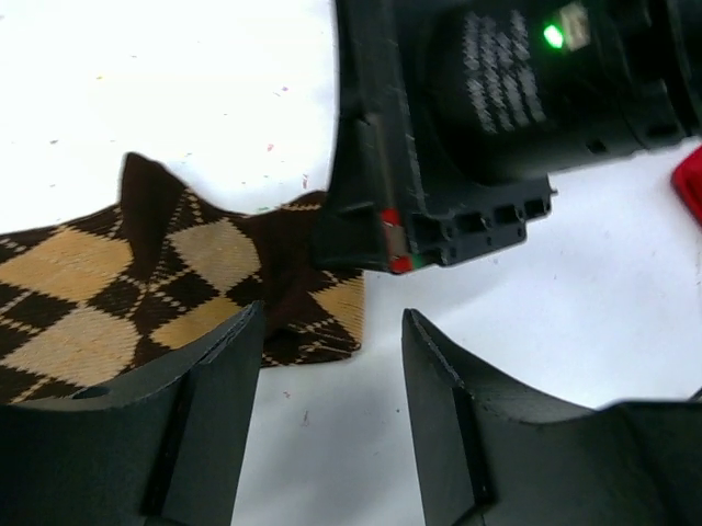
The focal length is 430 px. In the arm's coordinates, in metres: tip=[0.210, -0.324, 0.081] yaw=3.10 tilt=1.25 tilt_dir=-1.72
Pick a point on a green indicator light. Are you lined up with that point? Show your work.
Green indicator light: pixel (554, 37)
Going straight down, the gripper lands at: (297, 343)
Offset right in the image ≈ 0.021 m
Offset up in the image ≈ 0.042 m
Image right, in the arm's axes = (cos(yaw), sin(yaw)) = (cos(3.10), sin(3.10)) = (-0.999, 0.042)
Image up, in the arm's axes = (-sin(yaw), cos(yaw)) = (-0.042, -0.999)
Move = offset right * image right + offset up * image up = 0.021 * (-0.999, 0.042) + 0.042 * (-0.042, -0.999) = (-0.023, -0.041) m
Goal = tip + move = (0.210, -0.324) + (-0.023, -0.041) = (0.187, -0.365) m
Distance to move = sqrt((-0.023)^2 + (-0.041)^2) = 0.047 m
Lined up (within 0.02 m)? 0.047 >= 0.02, so no
